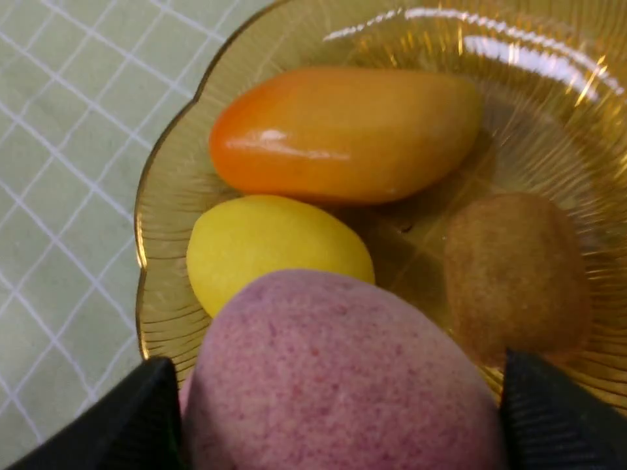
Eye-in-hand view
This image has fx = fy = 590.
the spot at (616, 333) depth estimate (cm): 20
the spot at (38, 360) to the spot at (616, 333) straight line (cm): 26
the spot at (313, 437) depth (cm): 9
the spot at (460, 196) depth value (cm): 24
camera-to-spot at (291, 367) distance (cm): 10
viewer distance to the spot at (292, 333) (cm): 10
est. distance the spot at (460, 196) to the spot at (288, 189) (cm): 7
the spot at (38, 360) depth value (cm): 30
